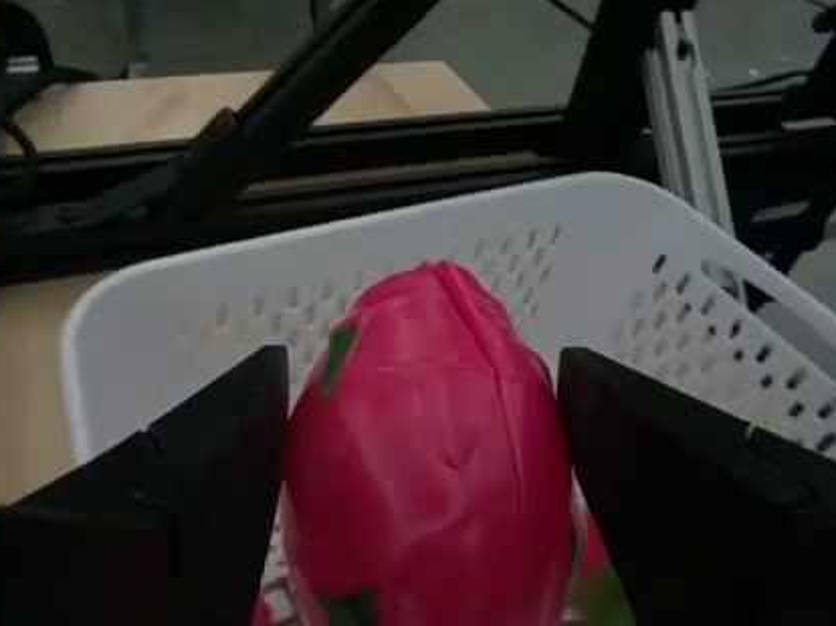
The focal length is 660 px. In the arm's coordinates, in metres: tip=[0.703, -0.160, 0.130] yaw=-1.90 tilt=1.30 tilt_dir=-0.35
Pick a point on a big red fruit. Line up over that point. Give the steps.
Big red fruit: pixel (427, 435)
Spot straight below the gripper: (426, 382)
Offset right in the image ~ -0.002 m
Offset up in the image ~ -0.018 m
Image right, in the arm's axes = (cos(yaw), sin(yaw)) = (cos(-1.90), sin(-1.90)) = (-0.323, -0.946)
Image up, in the arm's axes = (-sin(yaw), cos(yaw)) = (0.946, -0.323)
Move = offset right * image right + offset up * image up = -0.002 * (-0.323, -0.946) + (-0.018) * (0.946, -0.323) = (-0.016, 0.008) m
New position = tip + move = (0.703, -0.160) + (-0.016, 0.008) = (0.687, -0.152) m
Distance to move = sqrt((-0.016)**2 + 0.008**2) = 0.018 m
Already lined up (within 0.02 m)? 0.018 < 0.02, so yes
